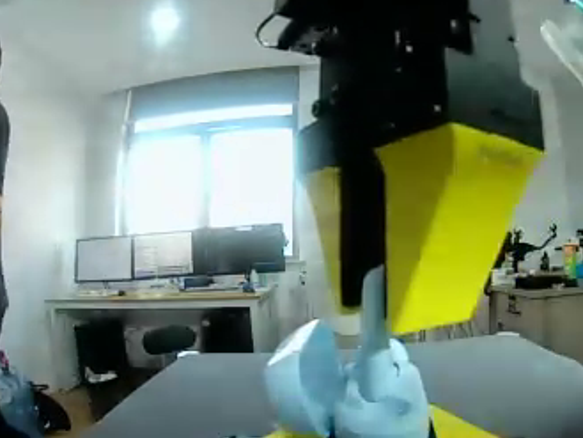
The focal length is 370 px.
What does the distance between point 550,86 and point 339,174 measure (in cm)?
355.4

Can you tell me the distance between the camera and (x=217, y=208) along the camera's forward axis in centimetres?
298.0

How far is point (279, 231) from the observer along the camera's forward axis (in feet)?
8.24

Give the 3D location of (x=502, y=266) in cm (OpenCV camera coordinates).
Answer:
(104.4, 22.4, 163.6)

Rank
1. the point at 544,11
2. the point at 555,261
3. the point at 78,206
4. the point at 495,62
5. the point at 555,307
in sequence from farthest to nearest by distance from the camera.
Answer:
the point at 78,206, the point at 555,261, the point at 544,11, the point at 555,307, the point at 495,62

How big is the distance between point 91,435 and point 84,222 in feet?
9.80

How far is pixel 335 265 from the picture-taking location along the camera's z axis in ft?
0.29

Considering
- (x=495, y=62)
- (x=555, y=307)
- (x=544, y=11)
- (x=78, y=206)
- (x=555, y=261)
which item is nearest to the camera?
(x=495, y=62)

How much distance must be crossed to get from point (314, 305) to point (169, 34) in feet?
7.10

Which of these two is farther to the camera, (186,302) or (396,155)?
(186,302)

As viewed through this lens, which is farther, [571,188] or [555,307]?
[571,188]

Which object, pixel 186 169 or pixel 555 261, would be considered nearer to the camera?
pixel 555 261

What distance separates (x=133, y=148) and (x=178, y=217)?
0.81m

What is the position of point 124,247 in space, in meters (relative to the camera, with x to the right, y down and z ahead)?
(-1.242, 0.167, 2.559)

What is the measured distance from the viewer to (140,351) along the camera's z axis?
8.564 ft

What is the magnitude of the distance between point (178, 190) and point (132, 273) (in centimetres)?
82.3

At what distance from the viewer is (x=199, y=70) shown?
2867 millimetres

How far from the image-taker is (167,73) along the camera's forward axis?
2.85 m

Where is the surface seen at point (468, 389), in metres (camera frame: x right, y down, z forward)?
(0.220, 0.217, 0.400)

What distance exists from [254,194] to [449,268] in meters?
2.92

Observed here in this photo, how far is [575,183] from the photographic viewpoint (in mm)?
2479

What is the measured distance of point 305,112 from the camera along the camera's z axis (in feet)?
9.57

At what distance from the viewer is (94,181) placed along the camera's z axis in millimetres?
2961
